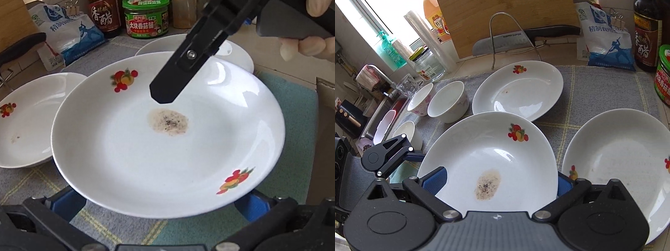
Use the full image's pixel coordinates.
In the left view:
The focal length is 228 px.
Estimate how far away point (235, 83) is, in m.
0.186
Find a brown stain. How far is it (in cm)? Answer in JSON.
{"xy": [168, 123], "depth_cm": 18.7}
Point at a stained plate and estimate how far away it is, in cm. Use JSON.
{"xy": [163, 155], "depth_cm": 16.3}
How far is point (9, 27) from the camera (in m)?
0.321
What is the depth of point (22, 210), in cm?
8.2
